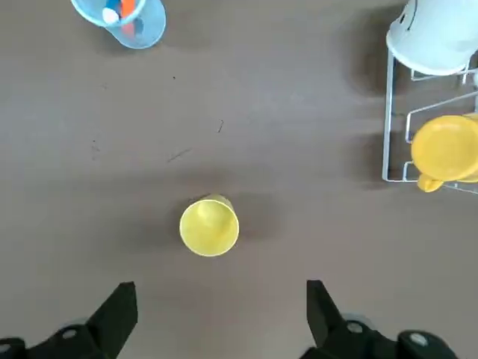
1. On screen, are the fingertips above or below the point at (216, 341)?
Above.
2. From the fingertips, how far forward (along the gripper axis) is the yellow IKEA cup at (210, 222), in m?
Around 0.257 m.
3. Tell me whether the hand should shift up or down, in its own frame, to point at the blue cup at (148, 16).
Up.
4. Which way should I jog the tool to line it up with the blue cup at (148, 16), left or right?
Left.
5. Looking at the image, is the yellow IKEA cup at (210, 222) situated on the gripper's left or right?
Left.
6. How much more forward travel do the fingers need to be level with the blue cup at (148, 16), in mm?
Around 222 mm.
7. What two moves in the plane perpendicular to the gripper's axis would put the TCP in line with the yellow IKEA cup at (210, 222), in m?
Left 0.035 m, down 0.035 m.
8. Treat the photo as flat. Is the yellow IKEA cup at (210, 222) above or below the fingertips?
Above.
